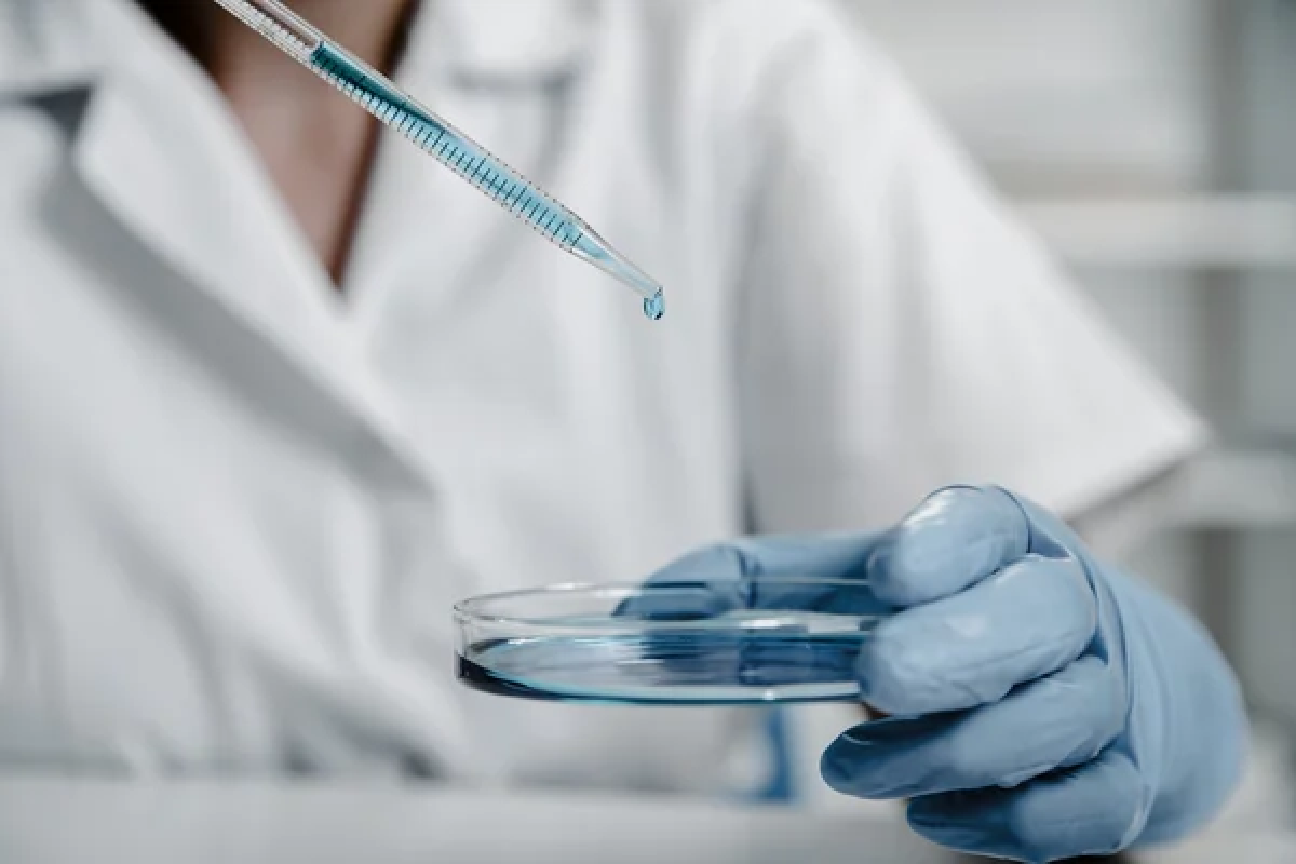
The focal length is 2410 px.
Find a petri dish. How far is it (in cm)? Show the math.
Position in the image: (670, 642)
Edge pixels: (459, 646), (869, 633)
Size in the image = √((869 − 459)² + (646 − 633)²) = 410 px
Physical size ≈ 8.4 cm
Distance = focal length × physical size ÷ size in the image = 2410 × 8.4 ÷ 410 = 49.4 cm
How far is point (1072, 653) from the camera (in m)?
0.501
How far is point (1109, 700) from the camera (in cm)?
50.5
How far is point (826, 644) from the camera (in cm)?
48.8
